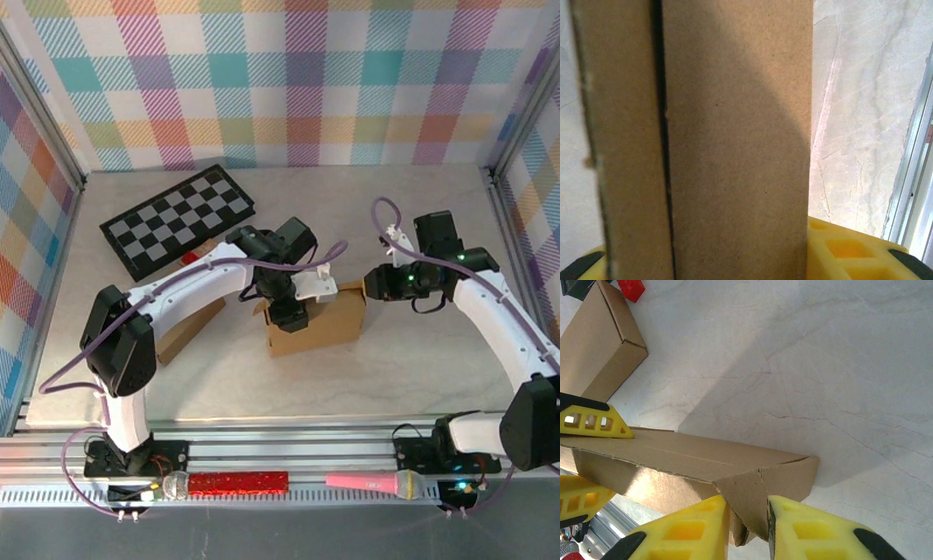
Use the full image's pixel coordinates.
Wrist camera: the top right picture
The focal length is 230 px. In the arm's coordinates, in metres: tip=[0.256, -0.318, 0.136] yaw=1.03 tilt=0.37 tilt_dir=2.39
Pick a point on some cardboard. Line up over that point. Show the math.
Cardboard: pixel (735, 134)
Where the gripper would land: (745, 227)
Gap right in the image ≈ -0.005 m
Gap up in the image ≈ 0.040 m
Image right, in the arm's axes = (cos(yaw), sin(yaw)) = (cos(1.03), sin(1.03)) = (0.515, 0.857)
Image up, in the arm's axes = (-sin(yaw), cos(yaw)) = (-0.857, 0.515)
Move = gap right × image right + gap up × image up = -0.005 × (0.515, 0.857) + 0.040 × (-0.857, 0.515) = (-0.037, 0.016) m
Goal = tip + move = (0.256, -0.318) + (-0.037, 0.016) = (0.219, -0.302) m
Length of the move = √((-0.037)² + 0.016²) = 0.040 m
Already lined up (within 0.02 m)? 0.040 ≥ 0.02, so no
